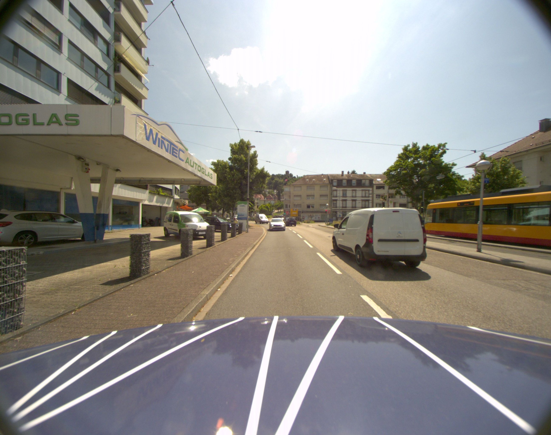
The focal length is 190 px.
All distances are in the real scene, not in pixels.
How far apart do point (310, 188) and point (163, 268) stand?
60.2 meters

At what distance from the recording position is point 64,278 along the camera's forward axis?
4.72m

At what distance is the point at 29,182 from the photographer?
1068 cm

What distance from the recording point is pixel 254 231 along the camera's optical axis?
71.5ft

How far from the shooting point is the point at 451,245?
11.6 metres

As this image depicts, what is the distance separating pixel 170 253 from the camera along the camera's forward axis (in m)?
8.13

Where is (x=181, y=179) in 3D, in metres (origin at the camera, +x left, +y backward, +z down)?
(6.10, -12.37, -2.55)

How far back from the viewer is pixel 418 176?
24853 millimetres

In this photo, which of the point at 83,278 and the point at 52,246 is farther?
the point at 52,246

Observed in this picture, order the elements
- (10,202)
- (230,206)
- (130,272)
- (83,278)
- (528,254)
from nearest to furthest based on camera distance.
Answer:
(83,278) → (130,272) → (528,254) → (10,202) → (230,206)

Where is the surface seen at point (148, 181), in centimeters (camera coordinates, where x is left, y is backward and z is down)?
(851, -1283, -253)

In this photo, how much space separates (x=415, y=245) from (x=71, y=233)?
48.8 ft

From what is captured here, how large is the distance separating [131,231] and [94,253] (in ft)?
38.0

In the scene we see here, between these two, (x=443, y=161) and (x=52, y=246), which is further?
(x=443, y=161)

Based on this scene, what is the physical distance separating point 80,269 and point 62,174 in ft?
31.8

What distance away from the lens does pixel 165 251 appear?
858 centimetres

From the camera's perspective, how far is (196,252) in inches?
339

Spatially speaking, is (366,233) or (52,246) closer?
(366,233)

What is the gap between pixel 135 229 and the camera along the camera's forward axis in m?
19.6

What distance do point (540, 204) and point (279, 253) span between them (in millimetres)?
16049

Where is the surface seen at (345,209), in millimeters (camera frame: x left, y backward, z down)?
(-21885, -61253, -3105)

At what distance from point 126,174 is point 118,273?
8414mm

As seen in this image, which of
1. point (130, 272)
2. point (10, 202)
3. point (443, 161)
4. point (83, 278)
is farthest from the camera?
point (443, 161)
